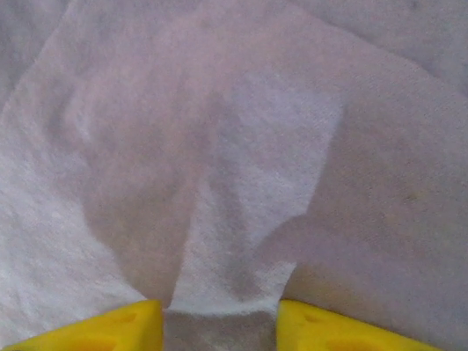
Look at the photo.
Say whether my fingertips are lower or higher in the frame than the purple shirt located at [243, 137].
lower

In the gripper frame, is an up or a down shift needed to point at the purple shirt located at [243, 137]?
up

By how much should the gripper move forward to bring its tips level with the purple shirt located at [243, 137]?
roughly 2.4 cm

